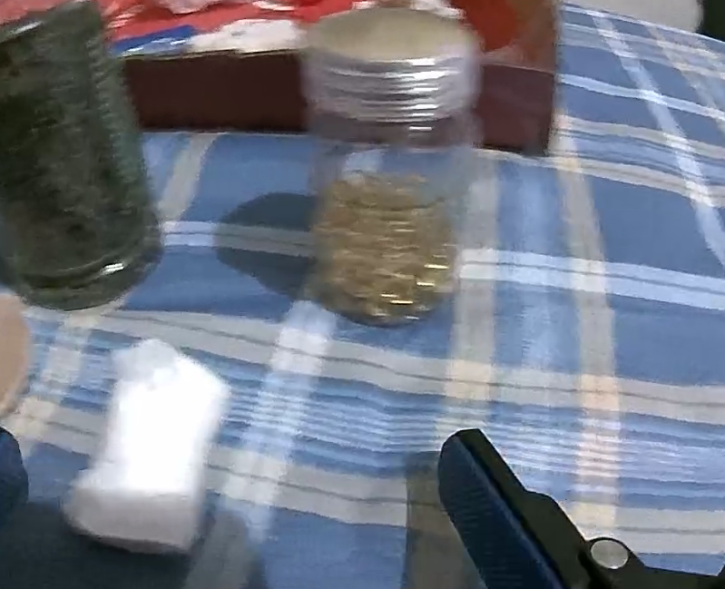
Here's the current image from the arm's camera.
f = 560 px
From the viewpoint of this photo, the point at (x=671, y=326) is 160 mm away.
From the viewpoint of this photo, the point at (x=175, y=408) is 120 mm away.
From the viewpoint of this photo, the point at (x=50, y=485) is 119 mm away.
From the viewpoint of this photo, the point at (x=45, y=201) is 134 mm away.
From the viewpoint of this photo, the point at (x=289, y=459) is 130 mm away.
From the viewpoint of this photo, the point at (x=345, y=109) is 119 mm away.
